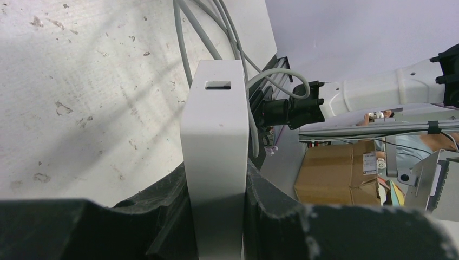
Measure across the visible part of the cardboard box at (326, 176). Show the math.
True span ≈ 24.5 cm
Edges: (296, 180), (376, 172)
Apparent span = √((376 - 296)² + (180 - 172)²) = 80 px
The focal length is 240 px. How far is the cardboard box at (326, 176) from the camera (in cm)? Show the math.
Distance from the camera = focal length · true span / apparent span = 240 · 24.5 / 80 = 73.5 cm
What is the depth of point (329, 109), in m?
0.46
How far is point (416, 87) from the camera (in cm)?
38.1
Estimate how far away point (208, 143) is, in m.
0.08
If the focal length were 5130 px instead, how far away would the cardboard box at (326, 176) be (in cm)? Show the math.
Distance from the camera = focal length · true span / apparent span = 5130 · 24.5 / 80 = 1571.1 cm
